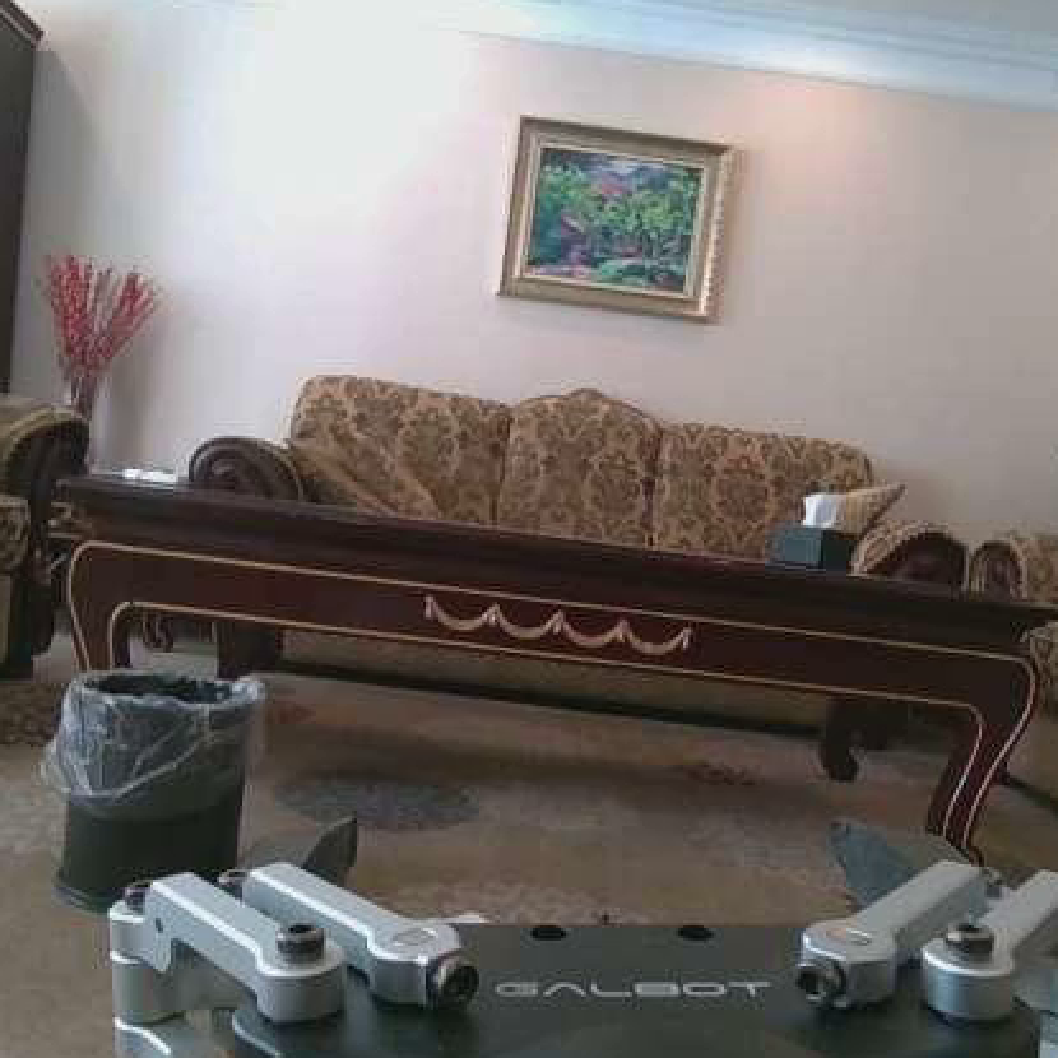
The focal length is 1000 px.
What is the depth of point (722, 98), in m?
3.592
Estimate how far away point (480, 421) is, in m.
3.411
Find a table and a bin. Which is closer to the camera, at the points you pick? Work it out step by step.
Table: at (562, 605), depth ≈ 165.4 cm
Bin: at (156, 783), depth ≈ 116.7 cm
Comparison: 116.7 < 165.4
Closer to the camera: bin
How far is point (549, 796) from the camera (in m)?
1.932
